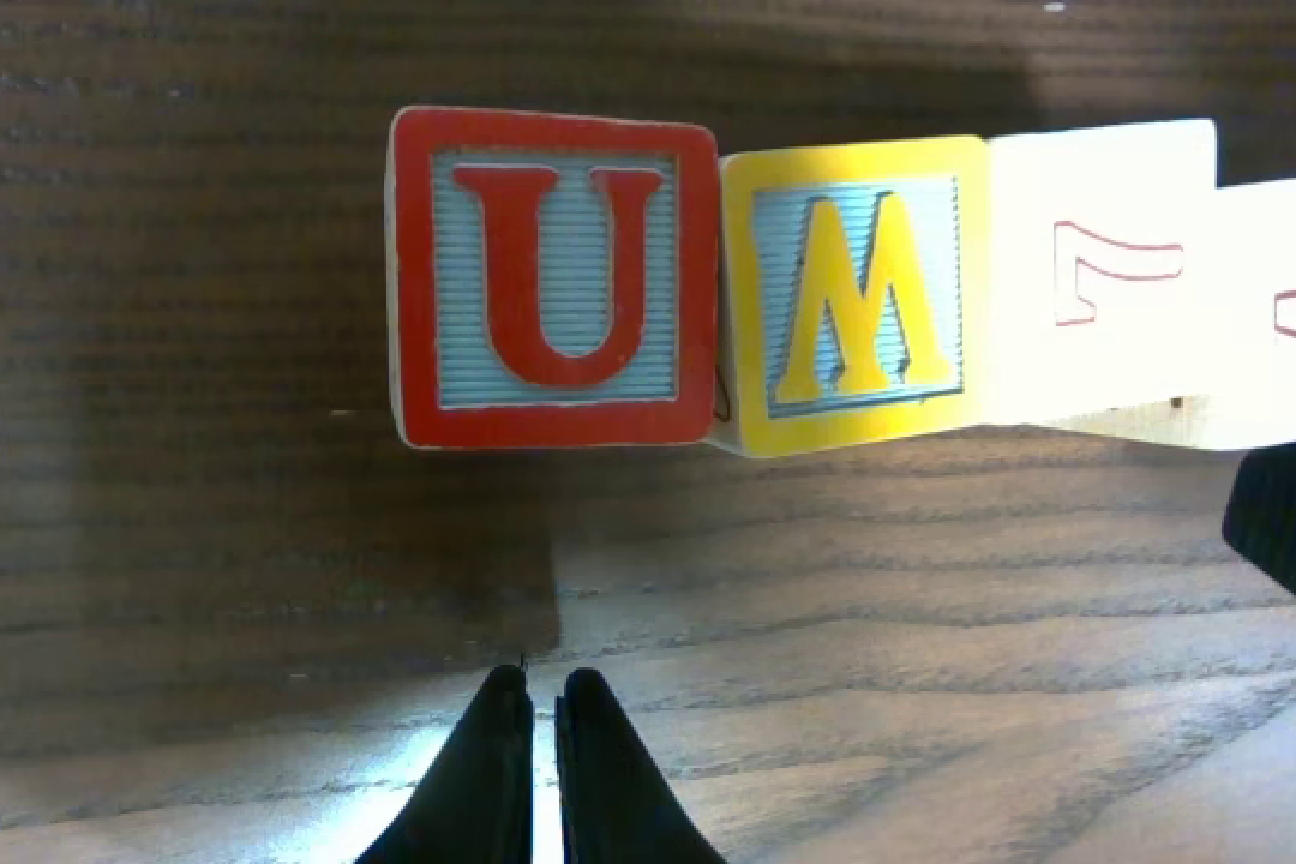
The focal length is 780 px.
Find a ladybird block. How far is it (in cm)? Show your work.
Pixel: (548, 205)
Edges: (552, 116), (552, 445)
Apparent size = 445 - 116 = 329 px
Physical size ≈ 3.0 cm
Depth = focal length * physical size / apparent size = 780 * 3.0 / 329 = 7.1 cm
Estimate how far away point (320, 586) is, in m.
0.10
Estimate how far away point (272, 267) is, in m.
0.09
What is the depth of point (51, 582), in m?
0.09
